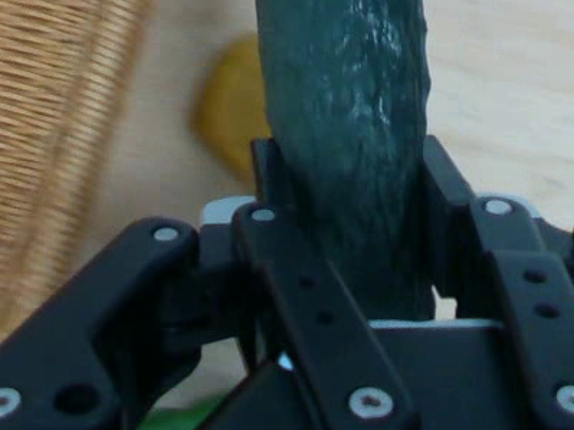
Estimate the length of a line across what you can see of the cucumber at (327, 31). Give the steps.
Physical size ≈ 3.3 cm
Opposite edges: (259, 37), (424, 24)
Size in pixels = √((424 - 259)² + (37 - 24)²) = 166 px
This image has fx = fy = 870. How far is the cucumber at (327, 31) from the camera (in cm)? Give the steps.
Depth = focal length · physical size / size in pixels = 870 · 3.3 / 166 = 17.3 cm
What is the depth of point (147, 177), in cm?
34.4
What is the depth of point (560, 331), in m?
0.10
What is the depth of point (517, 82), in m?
0.32
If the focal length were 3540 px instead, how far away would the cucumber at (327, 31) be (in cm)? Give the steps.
Depth = focal length · physical size / size in pixels = 3540 · 3.3 / 166 = 70.4 cm
